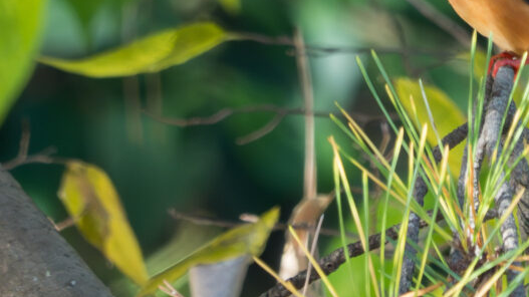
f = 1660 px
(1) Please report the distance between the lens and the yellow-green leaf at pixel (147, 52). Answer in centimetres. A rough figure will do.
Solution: The yellow-green leaf at pixel (147, 52) sits about 69 centimetres away.
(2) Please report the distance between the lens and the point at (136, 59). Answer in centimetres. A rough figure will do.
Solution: The point at (136, 59) sits about 68 centimetres away.
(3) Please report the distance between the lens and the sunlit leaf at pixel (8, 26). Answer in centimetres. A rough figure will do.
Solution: The sunlit leaf at pixel (8, 26) sits about 82 centimetres away.
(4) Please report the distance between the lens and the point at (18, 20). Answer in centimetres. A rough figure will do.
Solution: The point at (18, 20) sits about 83 centimetres away.
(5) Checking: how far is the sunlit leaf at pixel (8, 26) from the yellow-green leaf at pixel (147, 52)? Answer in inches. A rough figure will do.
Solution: Just about 6 inches.
